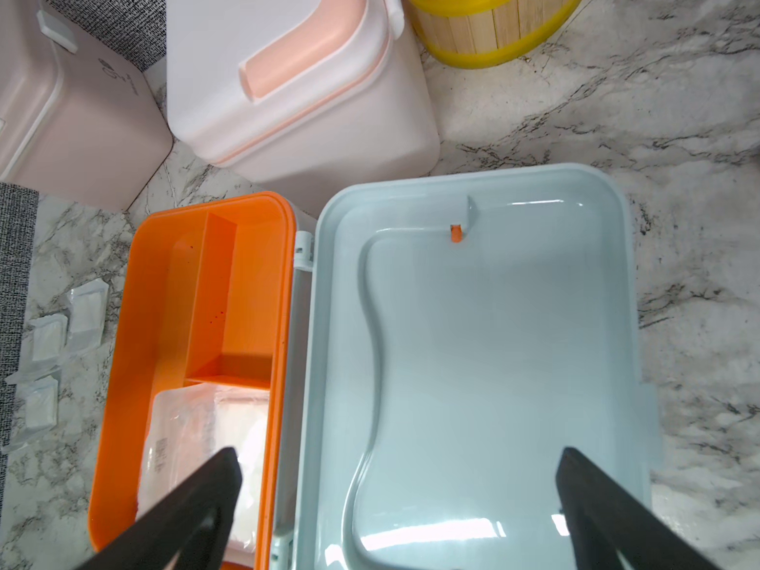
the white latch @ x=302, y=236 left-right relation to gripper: left
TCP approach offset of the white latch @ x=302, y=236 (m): 0.114
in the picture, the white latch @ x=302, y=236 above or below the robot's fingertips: above
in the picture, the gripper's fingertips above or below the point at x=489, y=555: above
